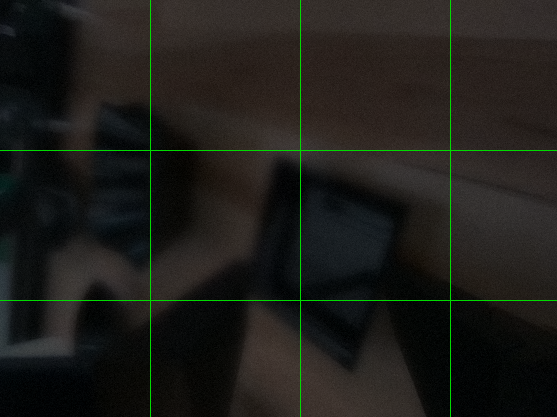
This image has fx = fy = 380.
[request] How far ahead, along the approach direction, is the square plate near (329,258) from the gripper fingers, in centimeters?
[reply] 3.5 centimeters
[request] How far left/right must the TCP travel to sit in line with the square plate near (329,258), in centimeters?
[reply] Right: 0.6 centimeters
